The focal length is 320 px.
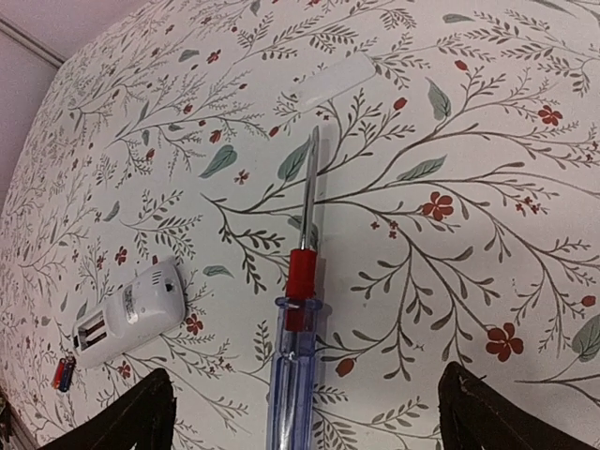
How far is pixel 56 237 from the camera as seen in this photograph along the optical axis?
31.2 cm

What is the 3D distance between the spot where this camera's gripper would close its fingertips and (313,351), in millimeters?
58

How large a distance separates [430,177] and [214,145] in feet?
0.51

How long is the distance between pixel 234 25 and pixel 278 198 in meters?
0.20

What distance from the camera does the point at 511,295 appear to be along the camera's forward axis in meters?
0.13

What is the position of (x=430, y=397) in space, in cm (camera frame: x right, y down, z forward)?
(6.1, 8.3, 12.8)

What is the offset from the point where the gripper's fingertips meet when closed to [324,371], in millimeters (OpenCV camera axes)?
(11, 24, 59)

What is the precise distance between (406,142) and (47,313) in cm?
40.5

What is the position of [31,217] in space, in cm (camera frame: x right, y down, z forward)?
(-41.9, -0.9, 37.4)

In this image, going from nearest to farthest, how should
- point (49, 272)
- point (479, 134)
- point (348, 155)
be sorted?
1. point (479, 134)
2. point (348, 155)
3. point (49, 272)

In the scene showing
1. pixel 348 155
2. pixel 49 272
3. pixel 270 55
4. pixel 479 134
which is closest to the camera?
pixel 479 134

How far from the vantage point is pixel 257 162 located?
0.21 meters

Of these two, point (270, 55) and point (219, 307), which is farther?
point (270, 55)

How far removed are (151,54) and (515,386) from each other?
460 millimetres

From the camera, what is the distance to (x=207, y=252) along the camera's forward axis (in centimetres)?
20.4

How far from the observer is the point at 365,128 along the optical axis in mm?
182

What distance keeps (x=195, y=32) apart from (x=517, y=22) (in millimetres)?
314

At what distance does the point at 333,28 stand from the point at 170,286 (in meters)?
0.22

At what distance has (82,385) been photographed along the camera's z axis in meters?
0.23

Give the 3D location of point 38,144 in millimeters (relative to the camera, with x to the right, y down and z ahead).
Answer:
(-499, -149, 453)

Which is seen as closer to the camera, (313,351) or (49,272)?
(313,351)

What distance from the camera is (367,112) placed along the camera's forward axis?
184 mm

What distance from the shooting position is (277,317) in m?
0.17

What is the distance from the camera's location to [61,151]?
377 millimetres

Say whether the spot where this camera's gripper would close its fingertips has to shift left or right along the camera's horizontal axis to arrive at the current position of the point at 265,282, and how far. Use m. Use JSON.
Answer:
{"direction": "left", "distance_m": 0.022}

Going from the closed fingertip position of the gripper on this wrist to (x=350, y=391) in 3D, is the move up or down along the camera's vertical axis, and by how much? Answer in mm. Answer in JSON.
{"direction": "down", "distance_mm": 32}
